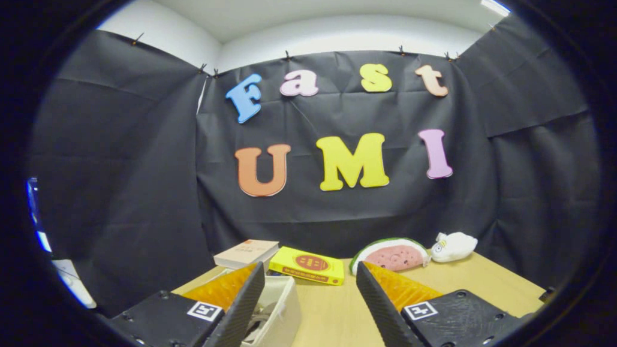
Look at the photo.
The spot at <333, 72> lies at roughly 104.0cm from the camera.
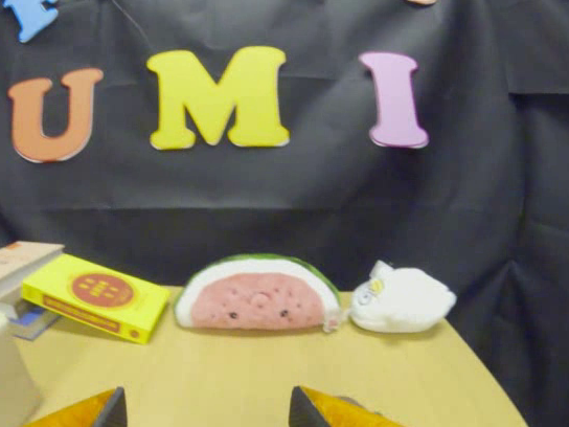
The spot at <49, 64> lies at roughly 74.8cm from the camera.
